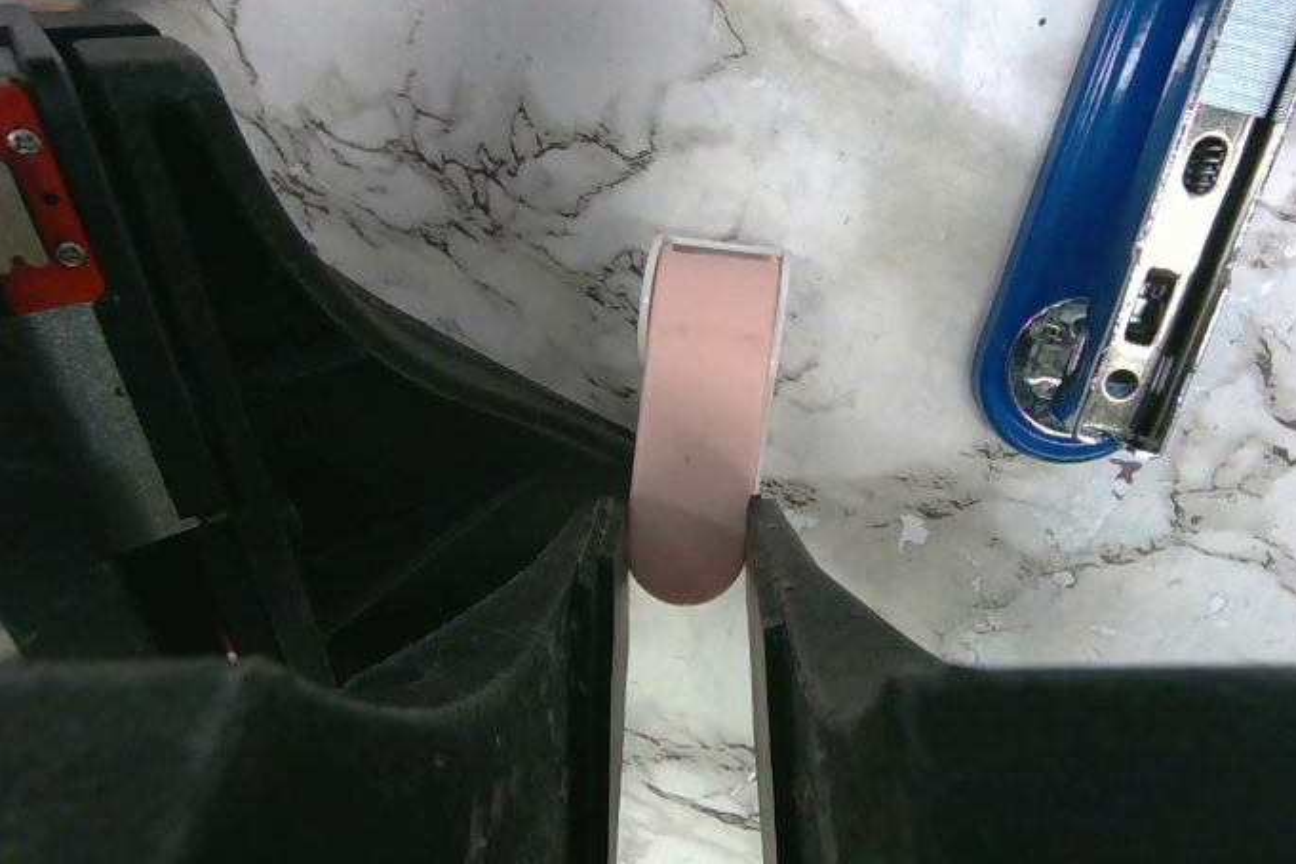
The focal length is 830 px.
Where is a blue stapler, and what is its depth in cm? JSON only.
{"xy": [1215, 16], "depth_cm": 12.4}
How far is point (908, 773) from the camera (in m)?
0.031
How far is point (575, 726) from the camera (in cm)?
8.0
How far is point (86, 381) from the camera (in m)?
0.081
